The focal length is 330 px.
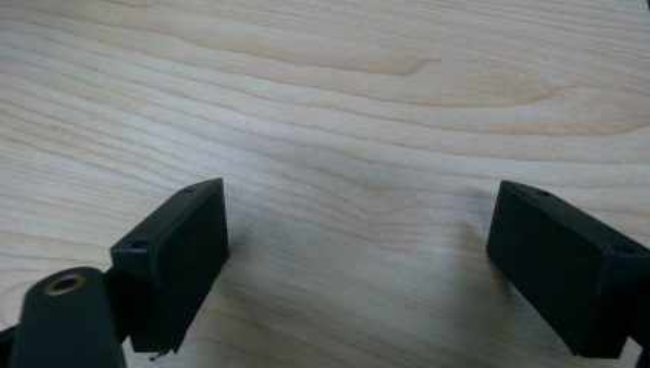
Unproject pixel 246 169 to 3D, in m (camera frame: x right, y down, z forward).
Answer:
(-0.027, -0.005, 0.115)

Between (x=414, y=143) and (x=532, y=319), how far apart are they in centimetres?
6.4

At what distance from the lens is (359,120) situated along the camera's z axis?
0.124 metres

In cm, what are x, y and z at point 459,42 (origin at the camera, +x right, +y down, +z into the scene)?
(5.8, -6.1, 14.3)

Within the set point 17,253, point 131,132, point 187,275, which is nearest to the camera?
point 187,275

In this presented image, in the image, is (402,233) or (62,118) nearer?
(402,233)

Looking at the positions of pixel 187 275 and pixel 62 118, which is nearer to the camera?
pixel 187 275

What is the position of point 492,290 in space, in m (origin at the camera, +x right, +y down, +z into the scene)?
(0.049, 0.031, 0.096)

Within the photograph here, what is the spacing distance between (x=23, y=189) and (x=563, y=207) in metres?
0.159

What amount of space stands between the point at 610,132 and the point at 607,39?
2.08 inches

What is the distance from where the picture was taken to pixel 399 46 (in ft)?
0.468

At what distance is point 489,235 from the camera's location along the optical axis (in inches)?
3.93

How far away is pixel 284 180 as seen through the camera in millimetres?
113

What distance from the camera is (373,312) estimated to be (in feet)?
0.306

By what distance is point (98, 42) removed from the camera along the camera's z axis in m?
0.146

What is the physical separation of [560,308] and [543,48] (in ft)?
0.397

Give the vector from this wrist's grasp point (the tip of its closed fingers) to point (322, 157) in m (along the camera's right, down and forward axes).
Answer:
(-0.009, -0.016, 0.004)

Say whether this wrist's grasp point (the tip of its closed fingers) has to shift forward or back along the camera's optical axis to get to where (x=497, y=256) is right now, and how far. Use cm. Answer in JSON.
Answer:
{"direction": "back", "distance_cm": 1.9}

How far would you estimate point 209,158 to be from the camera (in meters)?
0.117

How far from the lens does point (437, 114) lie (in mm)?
125

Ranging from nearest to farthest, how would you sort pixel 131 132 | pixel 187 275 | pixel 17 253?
pixel 187 275 → pixel 17 253 → pixel 131 132

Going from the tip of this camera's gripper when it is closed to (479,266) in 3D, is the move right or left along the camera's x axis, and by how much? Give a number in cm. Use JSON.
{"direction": "right", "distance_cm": 3.7}

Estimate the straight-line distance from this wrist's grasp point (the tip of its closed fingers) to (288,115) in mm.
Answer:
41

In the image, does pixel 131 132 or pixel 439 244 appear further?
pixel 131 132

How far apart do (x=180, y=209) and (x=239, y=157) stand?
0.160 feet

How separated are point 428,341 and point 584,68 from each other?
0.128 m

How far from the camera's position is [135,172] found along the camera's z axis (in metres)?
0.115
